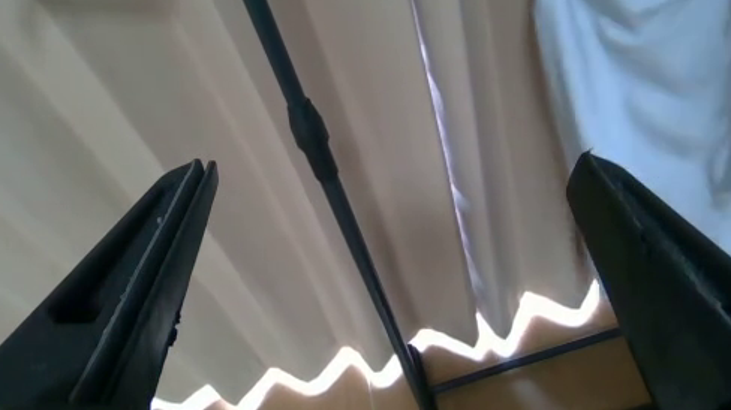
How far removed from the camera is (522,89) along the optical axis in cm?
70.9

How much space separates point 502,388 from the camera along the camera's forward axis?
107.2 cm

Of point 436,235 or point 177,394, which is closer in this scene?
point 436,235

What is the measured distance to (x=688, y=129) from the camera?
22.33 inches

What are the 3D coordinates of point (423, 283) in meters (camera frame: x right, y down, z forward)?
(0.114, 0.163, 1.022)

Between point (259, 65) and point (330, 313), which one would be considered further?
point (330, 313)

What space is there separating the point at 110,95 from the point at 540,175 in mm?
646

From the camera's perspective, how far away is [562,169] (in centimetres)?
80.0

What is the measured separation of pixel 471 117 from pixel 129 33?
453mm

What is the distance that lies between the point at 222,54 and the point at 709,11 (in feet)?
1.705

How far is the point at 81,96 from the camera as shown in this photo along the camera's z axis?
1.927ft

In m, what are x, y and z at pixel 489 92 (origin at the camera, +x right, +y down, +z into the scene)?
(0.175, -0.163, 0.709)

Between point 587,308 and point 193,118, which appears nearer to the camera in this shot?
point 193,118

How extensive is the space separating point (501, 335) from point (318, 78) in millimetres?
754

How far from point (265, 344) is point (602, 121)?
32.21 inches

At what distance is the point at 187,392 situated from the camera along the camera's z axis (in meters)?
1.174

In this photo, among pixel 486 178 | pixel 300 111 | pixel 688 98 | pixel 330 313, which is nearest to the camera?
pixel 300 111

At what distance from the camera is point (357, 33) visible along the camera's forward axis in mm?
618

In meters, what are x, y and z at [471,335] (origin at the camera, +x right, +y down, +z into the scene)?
(0.235, 0.298, 1.124)

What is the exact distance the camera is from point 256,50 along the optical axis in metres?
0.585

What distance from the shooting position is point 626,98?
618 mm

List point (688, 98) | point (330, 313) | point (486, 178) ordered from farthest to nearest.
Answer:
point (330, 313), point (486, 178), point (688, 98)

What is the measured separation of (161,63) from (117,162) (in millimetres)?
171
